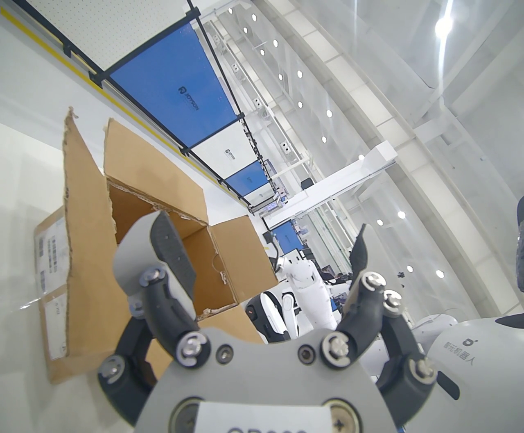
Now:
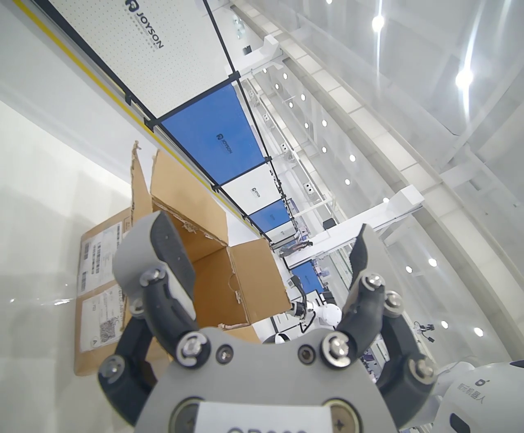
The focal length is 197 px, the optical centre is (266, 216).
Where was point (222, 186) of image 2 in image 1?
[192, 149]
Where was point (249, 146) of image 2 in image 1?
[218, 102]
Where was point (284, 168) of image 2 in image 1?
[259, 127]
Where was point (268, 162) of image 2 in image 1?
[241, 120]
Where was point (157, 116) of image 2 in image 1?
[104, 68]
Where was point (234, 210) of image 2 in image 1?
[208, 174]
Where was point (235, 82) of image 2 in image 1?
[195, 22]
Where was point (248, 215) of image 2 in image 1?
[224, 179]
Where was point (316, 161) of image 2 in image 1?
[292, 118]
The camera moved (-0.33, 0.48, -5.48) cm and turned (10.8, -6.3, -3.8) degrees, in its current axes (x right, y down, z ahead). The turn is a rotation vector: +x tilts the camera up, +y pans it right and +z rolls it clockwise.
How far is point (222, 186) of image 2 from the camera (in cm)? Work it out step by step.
Match in image 1: (192, 149)
Lens distortion: small
Without the rotation = (192, 149) rotated by (-10.8, 6.3, 3.8) degrees = (222, 186)
Shift in x = 222 - 222 = 0 px, too small to triangulate
Depth ≈ 343.7 cm
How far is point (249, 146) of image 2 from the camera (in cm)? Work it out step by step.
Match in image 1: (218, 102)
Lens distortion: small
Without the rotation = (218, 102) rotated by (-10.8, 6.3, 3.8) degrees = (249, 147)
Shift in y = 147 - 146 = 1 px, too small to triangulate
Depth ≈ 291.7 cm
